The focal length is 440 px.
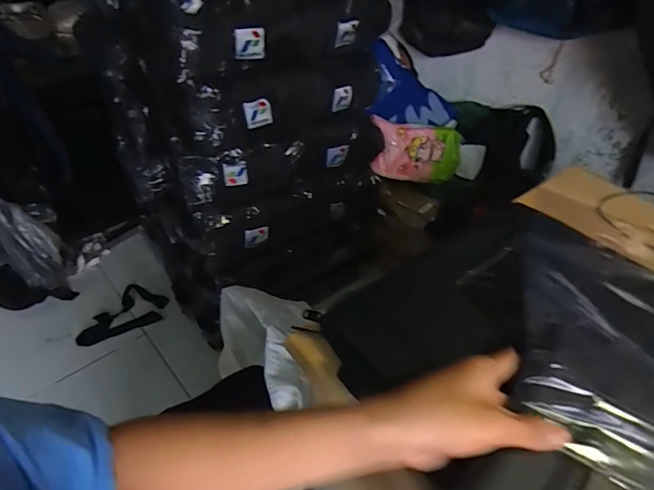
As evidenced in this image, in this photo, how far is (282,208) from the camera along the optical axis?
116.9 cm

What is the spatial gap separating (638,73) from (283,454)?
1.12 m

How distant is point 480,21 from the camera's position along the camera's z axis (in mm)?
1158

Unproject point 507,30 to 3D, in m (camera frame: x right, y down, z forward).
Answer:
(0.468, -0.557, 1.136)

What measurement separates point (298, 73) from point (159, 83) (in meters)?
0.32

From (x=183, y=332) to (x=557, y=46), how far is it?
4.215 feet

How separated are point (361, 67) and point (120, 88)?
0.58m

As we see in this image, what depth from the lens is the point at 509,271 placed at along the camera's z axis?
0.50 meters

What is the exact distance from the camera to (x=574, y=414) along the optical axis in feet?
1.07

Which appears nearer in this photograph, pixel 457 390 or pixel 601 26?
pixel 457 390

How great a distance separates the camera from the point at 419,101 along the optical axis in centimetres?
139.5

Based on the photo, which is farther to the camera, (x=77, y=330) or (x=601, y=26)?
(x=77, y=330)

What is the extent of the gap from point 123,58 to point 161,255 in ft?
2.41

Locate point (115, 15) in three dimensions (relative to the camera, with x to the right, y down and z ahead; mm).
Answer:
(-427, -465, 887)

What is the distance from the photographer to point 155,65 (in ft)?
3.08

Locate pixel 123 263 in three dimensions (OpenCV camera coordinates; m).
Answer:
(-0.715, 0.064, 1.535)

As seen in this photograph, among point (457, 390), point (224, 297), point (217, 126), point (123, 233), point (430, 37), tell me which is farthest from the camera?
point (123, 233)

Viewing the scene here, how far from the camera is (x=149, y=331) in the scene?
4.378ft

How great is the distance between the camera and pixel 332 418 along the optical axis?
0.30m

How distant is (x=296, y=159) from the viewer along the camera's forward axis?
1.09 m

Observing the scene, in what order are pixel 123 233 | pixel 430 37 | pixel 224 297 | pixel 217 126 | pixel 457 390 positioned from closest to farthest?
pixel 457 390 → pixel 217 126 → pixel 224 297 → pixel 430 37 → pixel 123 233

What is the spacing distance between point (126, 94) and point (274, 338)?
2.411 feet
